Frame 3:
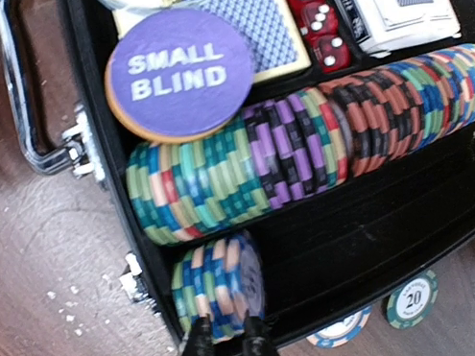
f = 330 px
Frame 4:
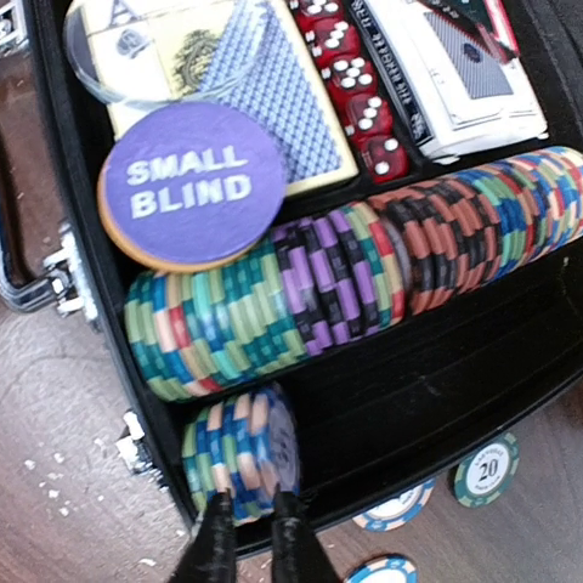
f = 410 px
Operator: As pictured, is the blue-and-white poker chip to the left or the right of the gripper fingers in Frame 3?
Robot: right
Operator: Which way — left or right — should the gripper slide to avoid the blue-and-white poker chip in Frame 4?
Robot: left
